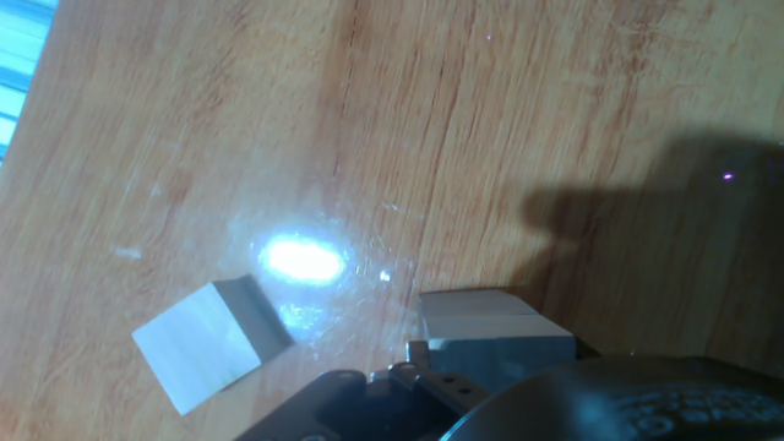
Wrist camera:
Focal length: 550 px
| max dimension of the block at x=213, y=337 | 0.074 metres |
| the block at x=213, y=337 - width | 0.050 metres |
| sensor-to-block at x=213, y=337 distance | 0.287 metres |
